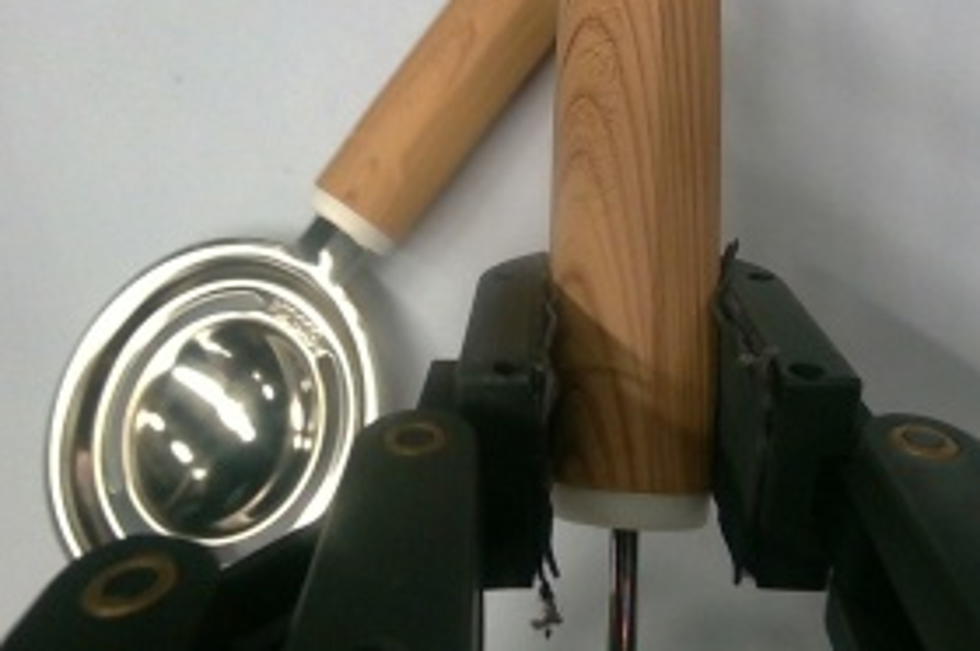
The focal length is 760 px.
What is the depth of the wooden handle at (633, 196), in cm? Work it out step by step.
Physical span ≈ 2.2 cm
Edge pixels: (553, 194), (717, 199)
Span in pixels = √((717 - 553)² + (199 - 194)²) = 164 px
Distance = focal length · physical span / span in pixels = 760 · 2.2 / 164 = 10.2 cm
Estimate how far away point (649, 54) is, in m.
0.098
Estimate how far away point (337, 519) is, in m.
0.062
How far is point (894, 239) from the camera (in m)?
0.134
